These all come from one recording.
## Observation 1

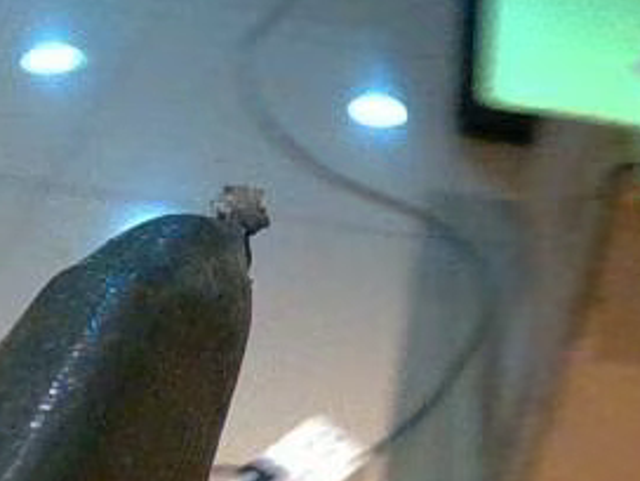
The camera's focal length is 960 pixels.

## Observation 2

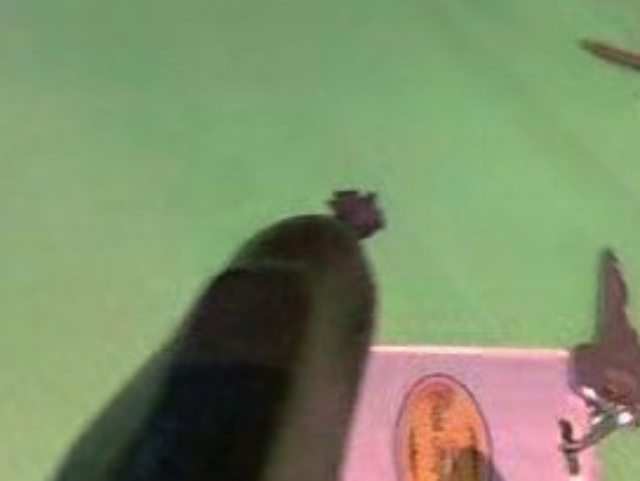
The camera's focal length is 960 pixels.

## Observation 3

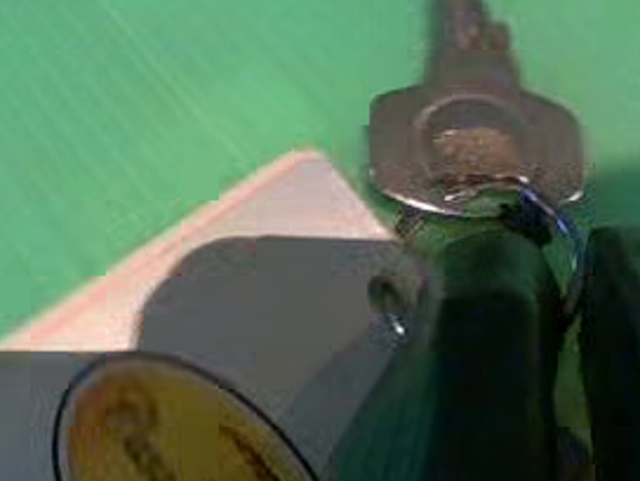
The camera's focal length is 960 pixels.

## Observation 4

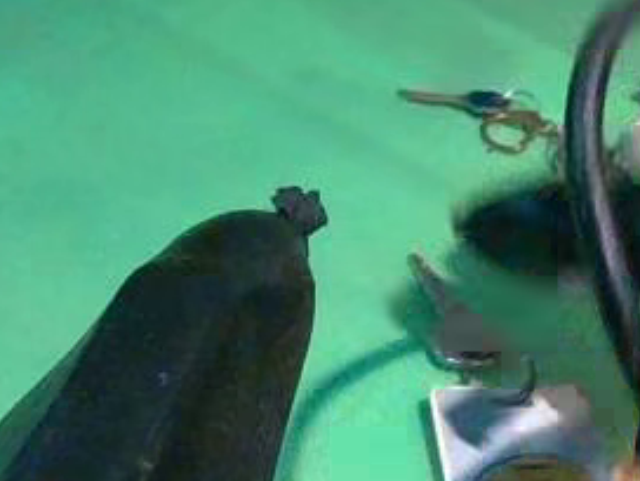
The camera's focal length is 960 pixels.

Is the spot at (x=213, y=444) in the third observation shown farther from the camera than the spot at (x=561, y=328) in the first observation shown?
no

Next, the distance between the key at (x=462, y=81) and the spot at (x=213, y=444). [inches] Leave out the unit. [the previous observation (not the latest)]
2.1

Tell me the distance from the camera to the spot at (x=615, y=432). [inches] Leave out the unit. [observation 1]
27.3

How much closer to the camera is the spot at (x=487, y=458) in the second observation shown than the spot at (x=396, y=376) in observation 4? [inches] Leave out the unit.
3.4

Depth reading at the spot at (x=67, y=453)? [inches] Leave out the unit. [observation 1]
2.6

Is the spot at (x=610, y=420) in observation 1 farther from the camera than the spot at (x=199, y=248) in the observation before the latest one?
yes

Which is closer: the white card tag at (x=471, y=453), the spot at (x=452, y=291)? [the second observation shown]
white card tag at (x=471, y=453)

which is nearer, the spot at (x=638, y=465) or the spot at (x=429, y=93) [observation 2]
spot at (x=638, y=465)

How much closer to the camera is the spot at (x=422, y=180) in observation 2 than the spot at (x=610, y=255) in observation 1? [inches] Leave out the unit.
13.1

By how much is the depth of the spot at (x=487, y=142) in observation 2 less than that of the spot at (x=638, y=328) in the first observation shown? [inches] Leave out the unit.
13.8

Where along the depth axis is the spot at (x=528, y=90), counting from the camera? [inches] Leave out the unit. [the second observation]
11.6

